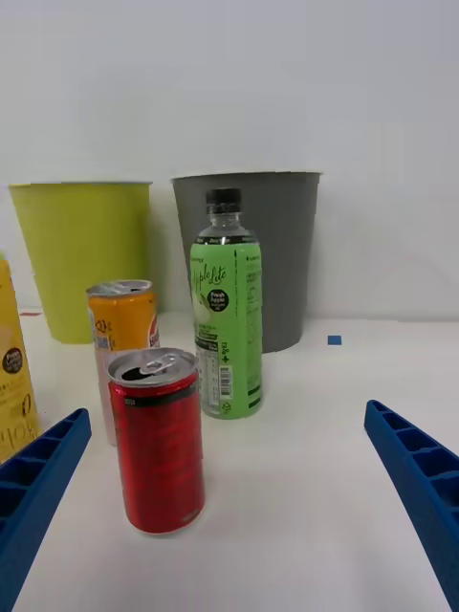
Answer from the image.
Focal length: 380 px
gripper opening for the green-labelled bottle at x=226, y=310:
6.0 centimetres.
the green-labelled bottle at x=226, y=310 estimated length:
18.6 centimetres.
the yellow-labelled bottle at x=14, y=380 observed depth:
30.0 centimetres.
